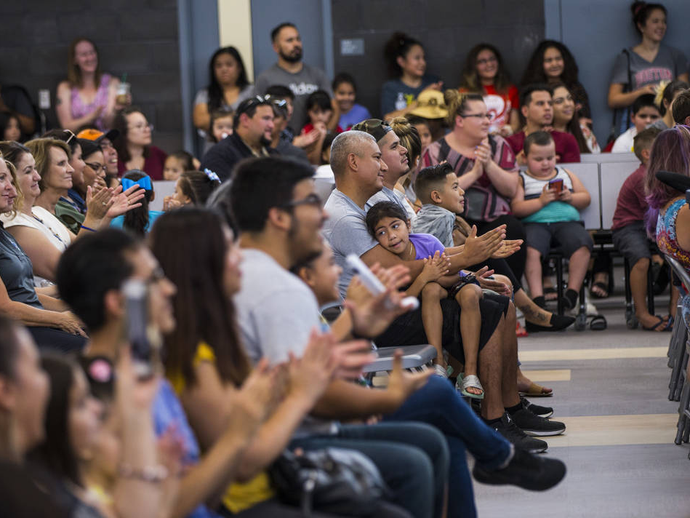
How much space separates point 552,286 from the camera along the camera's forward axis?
13.5 meters

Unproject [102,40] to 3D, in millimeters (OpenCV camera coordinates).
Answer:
(-2257, -2037, 17481)

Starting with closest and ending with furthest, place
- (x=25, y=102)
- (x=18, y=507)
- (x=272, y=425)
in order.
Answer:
(x=18, y=507), (x=272, y=425), (x=25, y=102)

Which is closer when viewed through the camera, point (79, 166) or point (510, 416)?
point (510, 416)

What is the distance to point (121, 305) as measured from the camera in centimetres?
349

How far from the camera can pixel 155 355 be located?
308 centimetres

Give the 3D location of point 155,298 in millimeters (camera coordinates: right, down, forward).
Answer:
(-339, 71, 3367)

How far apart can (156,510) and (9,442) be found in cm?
34

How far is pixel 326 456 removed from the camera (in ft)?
13.1

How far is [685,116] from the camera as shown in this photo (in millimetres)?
9851

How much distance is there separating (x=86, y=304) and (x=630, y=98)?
13.2 meters

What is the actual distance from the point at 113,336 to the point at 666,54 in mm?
13485

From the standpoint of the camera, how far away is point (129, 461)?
2982mm

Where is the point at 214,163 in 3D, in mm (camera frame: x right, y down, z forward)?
(-797, -585, 11480)

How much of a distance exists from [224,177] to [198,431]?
7663 millimetres

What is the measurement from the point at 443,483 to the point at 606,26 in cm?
1288

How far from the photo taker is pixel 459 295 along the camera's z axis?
25.9ft

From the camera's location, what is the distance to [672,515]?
5879mm

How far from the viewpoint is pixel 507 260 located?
12068 mm

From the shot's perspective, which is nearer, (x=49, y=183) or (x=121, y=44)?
(x=49, y=183)

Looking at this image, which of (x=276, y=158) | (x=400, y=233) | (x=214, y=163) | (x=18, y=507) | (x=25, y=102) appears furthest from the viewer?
(x=25, y=102)

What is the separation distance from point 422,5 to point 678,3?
92.3 inches
